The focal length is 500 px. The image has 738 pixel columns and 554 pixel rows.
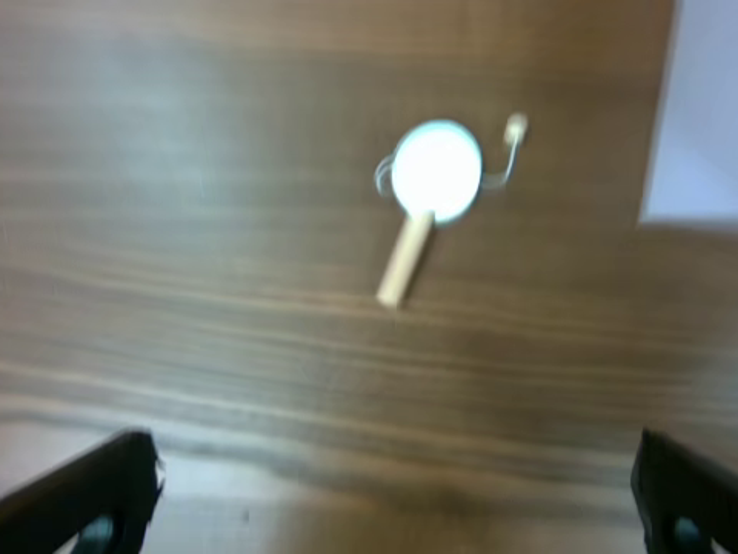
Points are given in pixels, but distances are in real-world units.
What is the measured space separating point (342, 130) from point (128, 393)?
204 mm

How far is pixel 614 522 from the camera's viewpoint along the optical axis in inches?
11.85

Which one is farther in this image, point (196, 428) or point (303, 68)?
point (196, 428)

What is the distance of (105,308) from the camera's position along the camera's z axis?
12.02 inches

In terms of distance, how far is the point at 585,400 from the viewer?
294 millimetres

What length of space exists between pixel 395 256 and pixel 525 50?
0.137m

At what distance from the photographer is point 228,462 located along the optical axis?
311 mm

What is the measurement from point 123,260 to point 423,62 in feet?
0.684

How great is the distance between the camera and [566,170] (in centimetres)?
28.1

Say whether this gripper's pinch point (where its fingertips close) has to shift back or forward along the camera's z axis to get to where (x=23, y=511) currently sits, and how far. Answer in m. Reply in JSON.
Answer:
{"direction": "back", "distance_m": 0.029}

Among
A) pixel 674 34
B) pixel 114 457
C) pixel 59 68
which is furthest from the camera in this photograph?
pixel 59 68

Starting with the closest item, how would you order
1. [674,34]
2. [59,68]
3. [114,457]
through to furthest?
[114,457] < [674,34] < [59,68]

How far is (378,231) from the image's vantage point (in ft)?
0.955

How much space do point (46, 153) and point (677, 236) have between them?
0.370m

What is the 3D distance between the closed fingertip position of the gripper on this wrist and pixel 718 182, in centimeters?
21.1

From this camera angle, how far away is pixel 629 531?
0.301 meters

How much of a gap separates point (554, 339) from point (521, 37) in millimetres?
174

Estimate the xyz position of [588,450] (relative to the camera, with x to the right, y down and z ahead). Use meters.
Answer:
(0.134, 0.106, 0.297)

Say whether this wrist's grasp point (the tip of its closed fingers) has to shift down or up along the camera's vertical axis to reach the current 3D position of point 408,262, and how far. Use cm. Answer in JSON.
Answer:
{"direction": "up", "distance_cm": 4.2}

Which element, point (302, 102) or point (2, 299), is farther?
point (2, 299)

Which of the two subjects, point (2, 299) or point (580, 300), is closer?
point (580, 300)

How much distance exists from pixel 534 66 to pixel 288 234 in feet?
0.556

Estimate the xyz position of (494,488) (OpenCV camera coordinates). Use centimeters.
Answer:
(7.8, 13.1, 30.3)

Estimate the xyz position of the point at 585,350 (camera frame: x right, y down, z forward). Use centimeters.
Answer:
(12.9, 4.4, 29.1)

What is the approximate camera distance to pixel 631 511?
30.0 cm

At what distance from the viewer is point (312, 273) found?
0.970ft

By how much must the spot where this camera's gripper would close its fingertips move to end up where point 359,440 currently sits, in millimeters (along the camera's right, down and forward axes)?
(-10, 66, 210)
